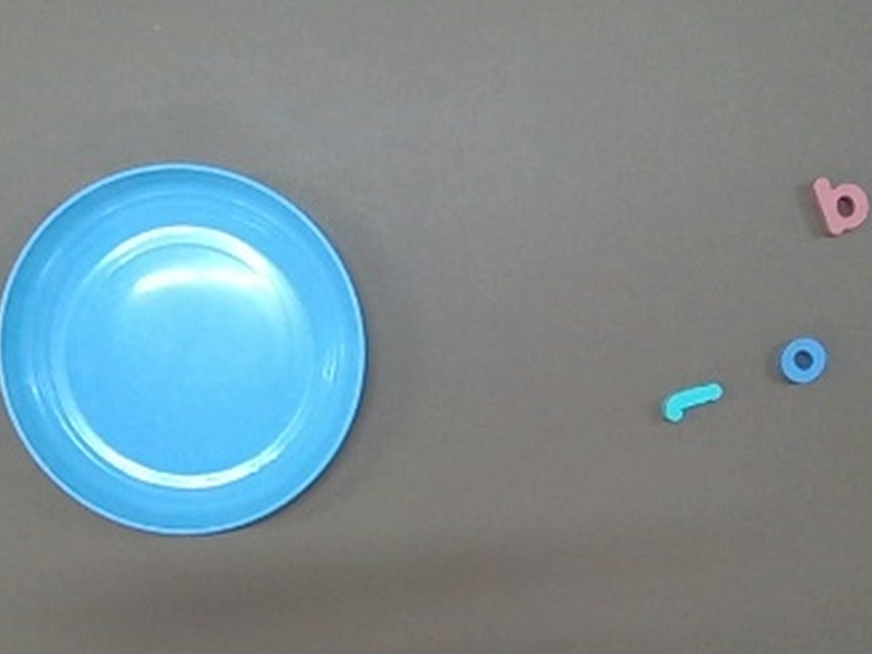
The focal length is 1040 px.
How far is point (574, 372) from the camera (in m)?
0.58
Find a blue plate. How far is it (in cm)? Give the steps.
Location: (182, 316)
Endpoints: (181, 164), (181, 532)
Span in the image = 532 - 164 = 368 px
Real span ≈ 19.8 cm
Depth = focal length × real span / span in the image = 1040 × 19.8 / 368 = 56.0 cm
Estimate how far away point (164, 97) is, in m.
0.56
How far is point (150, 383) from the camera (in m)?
0.57
